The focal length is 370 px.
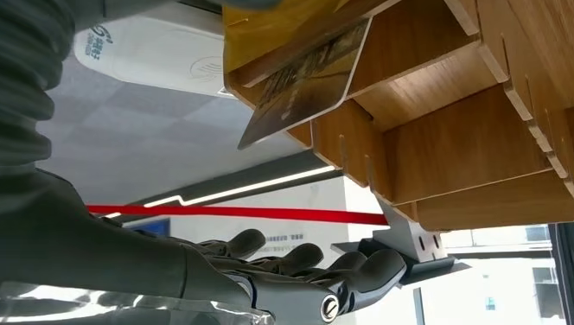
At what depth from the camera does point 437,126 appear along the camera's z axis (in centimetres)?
21.1

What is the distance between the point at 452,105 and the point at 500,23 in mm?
85

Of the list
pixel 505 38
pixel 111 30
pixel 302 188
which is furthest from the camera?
pixel 302 188

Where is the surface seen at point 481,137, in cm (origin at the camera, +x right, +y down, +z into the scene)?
(10.2, -1.3, 19.0)

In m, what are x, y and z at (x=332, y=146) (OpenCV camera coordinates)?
(0.025, -0.009, 0.201)

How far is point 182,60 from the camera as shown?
0.200 metres

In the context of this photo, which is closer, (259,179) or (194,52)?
(194,52)

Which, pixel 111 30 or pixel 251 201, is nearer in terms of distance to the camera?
pixel 111 30

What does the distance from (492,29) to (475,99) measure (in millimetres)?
87

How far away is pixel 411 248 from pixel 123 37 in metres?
1.151

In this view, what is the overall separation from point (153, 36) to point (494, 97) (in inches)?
6.80

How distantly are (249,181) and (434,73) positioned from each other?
3.496 meters

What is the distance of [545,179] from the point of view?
7.43 inches

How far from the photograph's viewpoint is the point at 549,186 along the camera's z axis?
0.187 m

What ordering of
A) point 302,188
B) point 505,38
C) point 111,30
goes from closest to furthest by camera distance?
point 505,38 < point 111,30 < point 302,188

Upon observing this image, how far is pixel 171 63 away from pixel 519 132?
0.181m

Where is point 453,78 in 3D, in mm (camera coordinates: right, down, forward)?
(85, -43, 187)

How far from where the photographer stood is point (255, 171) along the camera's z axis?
3.631m

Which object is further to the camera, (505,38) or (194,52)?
(194,52)

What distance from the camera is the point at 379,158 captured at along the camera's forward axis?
23.0 centimetres

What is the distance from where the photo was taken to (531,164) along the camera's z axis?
16.9 centimetres

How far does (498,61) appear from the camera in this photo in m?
0.115

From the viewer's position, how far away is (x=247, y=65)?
0.147 metres
